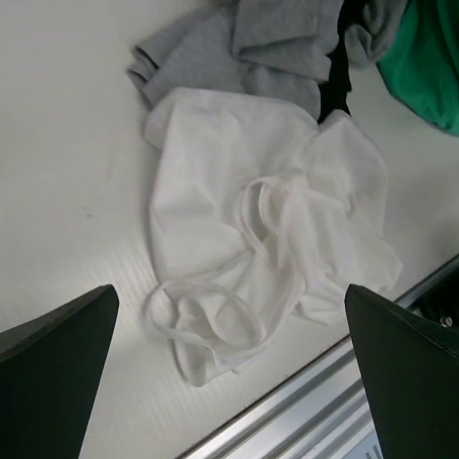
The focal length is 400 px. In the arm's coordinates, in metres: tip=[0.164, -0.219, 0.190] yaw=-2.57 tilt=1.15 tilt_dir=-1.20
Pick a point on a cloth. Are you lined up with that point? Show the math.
Cloth: at (266, 211)
Spot straight below the gripper: (138, 315)
Gap right in the image ≈ 0.106 m
Gap up in the image ≈ 0.094 m
Image right, in the arm's axes = (cos(yaw), sin(yaw)) = (cos(-2.57), sin(-2.57)) = (-0.841, -0.541)
Image up, in the arm's axes = (-sin(yaw), cos(yaw)) = (0.541, -0.841)
Move = gap right * image right + gap up * image up = 0.106 * (-0.841, -0.541) + 0.094 * (0.541, -0.841) = (-0.038, -0.136) m
New position = tip + move = (0.164, -0.219) + (-0.038, -0.136) = (0.126, -0.355) m
Distance to move = sqrt((-0.038)^2 + (-0.136)^2) = 0.141 m
Lined up (within 0.02 m)? 0.141 >= 0.02, so no
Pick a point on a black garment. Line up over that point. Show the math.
Black garment: at (334, 91)
Spot straight below the gripper: (138, 315)
Gap right in the image ≈ 0.187 m
Gap up in the image ≈ 0.235 m
Image right, in the arm's axes = (cos(yaw), sin(yaw)) = (cos(-2.57), sin(-2.57)) = (-0.841, -0.541)
Image up, in the arm's axes = (-sin(yaw), cos(yaw)) = (0.541, -0.841)
Move = gap right * image right + gap up * image up = 0.187 * (-0.841, -0.541) + 0.235 * (0.541, -0.841) = (-0.030, -0.299) m
New position = tip + move = (0.164, -0.219) + (-0.030, -0.299) = (0.134, -0.518) m
Distance to move = sqrt((-0.030)^2 + (-0.299)^2) = 0.301 m
Lined up before moving (within 0.02 m)? 0.301 >= 0.02, so no
